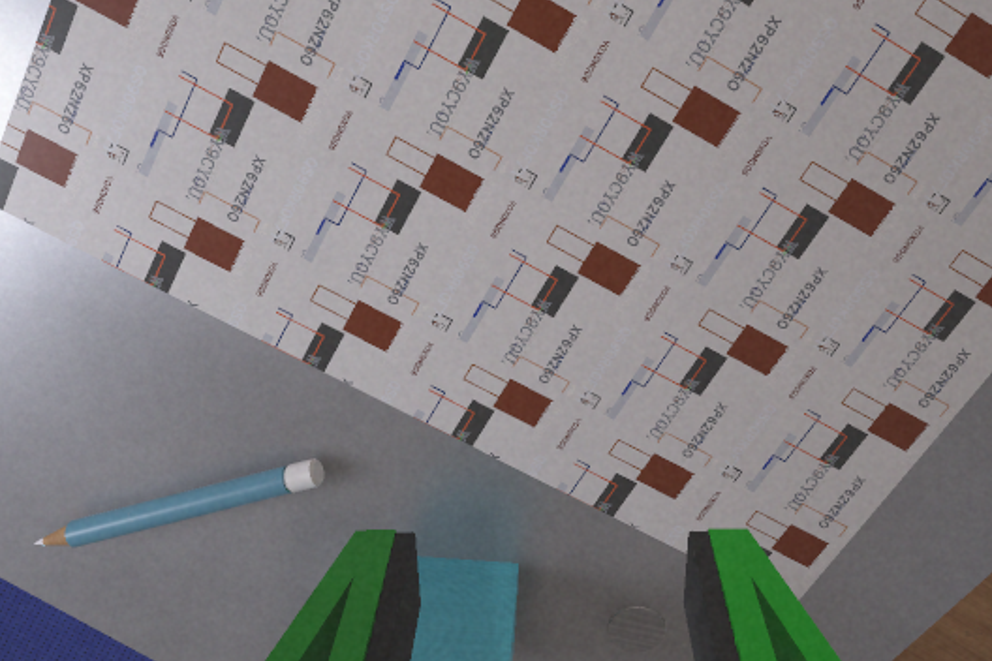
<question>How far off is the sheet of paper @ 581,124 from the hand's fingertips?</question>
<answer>6.3 in away.</answer>
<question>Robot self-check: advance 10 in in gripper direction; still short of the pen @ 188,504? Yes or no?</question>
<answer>no</answer>
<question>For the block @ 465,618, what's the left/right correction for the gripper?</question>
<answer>From here, 1.1 in to the left.</answer>
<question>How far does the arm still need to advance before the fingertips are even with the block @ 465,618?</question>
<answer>5.0 in more.</answer>
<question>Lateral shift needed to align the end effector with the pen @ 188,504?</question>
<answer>For the pen @ 188,504: 4.7 in to the left.</answer>
